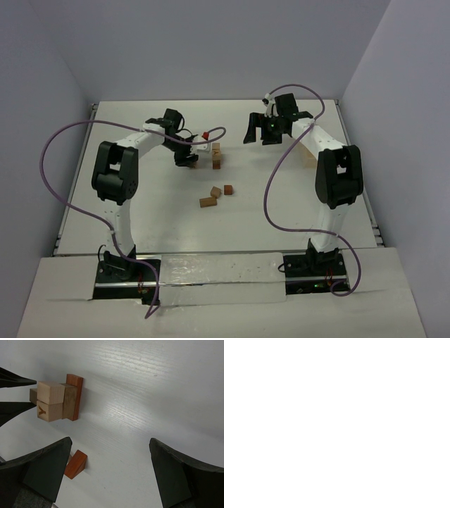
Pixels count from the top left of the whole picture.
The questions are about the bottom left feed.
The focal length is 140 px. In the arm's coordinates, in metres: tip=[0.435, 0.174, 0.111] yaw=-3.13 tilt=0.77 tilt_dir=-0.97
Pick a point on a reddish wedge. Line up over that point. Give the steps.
Reddish wedge: pixel (75, 464)
Spot straight below the gripper: (139, 421)
Gap right in the image ≈ -0.135 m
Gap up in the image ≈ -0.109 m
Image right, in the arm's axes = (cos(yaw), sin(yaw)) = (cos(-3.13), sin(-3.13)) = (-1.000, -0.012)
Image up, in the arm's axes = (-sin(yaw), cos(yaw)) = (0.012, -1.000)
Move = gap right × image right + gap up × image up = -0.135 × (-1.000, -0.012) + (-0.109) × (0.012, -1.000) = (0.134, 0.111) m
Goal = tip + move = (0.435, 0.174) + (0.134, 0.111) = (0.569, 0.285) m
Length of the move = √(0.134² + 0.111²) = 0.174 m
Already lined up (within 0.02 m)? 0.174 ≥ 0.02, so no
